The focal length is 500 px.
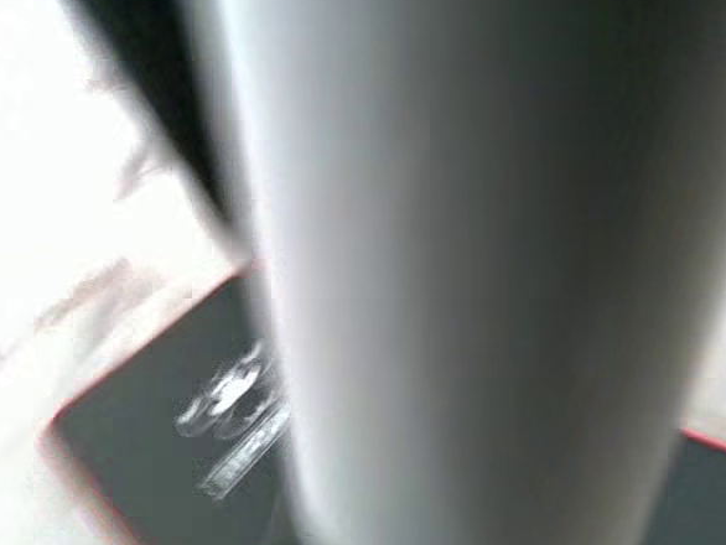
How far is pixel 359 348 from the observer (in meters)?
0.063

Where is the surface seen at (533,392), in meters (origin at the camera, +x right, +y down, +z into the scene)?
(0.021, 0.014, 0.061)

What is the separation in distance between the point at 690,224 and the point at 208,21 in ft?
0.217

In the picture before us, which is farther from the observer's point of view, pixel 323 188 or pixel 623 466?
pixel 623 466

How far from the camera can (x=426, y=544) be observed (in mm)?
80

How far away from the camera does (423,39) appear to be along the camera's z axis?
0.042m

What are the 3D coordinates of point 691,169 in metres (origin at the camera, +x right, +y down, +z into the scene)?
(0.032, -0.010, 0.050)

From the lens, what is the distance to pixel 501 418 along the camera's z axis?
0.203 feet

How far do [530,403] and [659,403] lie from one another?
36 mm

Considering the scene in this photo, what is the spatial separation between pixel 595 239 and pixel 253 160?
0.038 meters

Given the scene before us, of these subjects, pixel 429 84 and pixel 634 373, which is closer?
pixel 429 84

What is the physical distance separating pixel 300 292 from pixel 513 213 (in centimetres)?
2.9

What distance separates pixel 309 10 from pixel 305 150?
0.013m

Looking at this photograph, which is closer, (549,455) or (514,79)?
(514,79)

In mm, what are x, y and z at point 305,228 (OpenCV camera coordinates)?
(-7, -5, 58)

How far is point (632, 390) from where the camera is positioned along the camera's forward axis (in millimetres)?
67

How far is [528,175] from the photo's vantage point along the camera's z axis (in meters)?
0.046

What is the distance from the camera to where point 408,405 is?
62 mm

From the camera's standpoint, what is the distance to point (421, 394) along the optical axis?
61 mm

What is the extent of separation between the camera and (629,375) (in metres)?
0.064
